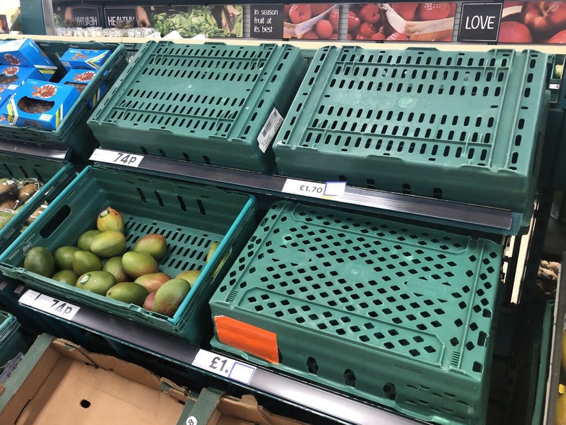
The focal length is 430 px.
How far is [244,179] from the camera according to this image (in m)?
1.39

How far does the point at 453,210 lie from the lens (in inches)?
44.2

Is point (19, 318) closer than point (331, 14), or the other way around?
point (19, 318)

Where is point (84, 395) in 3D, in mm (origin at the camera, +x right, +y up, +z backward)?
(-715, -659, -1544)

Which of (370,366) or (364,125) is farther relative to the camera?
(364,125)

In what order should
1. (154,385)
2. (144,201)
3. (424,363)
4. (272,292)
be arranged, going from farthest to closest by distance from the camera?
(144,201) → (154,385) → (272,292) → (424,363)

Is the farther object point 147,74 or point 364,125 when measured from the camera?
point 147,74

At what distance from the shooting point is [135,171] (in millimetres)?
1581

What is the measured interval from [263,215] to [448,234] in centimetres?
65

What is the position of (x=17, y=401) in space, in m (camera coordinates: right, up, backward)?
(-0.92, -0.66, -1.48)

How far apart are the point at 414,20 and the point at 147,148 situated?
91.9 inches

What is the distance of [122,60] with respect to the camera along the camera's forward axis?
1933 mm

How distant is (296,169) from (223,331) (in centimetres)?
52

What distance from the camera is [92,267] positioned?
157cm

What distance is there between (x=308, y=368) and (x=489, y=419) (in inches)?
33.6

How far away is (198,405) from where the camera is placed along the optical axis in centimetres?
127

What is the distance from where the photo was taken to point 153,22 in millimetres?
3976

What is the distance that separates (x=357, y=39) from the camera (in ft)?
10.7

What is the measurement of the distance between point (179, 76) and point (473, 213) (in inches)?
44.4

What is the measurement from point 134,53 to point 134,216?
75cm

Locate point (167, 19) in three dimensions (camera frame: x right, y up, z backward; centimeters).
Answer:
(-105, 174, -388)

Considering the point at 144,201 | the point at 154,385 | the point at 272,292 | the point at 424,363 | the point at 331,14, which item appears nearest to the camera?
the point at 424,363

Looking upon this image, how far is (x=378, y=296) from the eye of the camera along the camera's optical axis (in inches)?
43.0
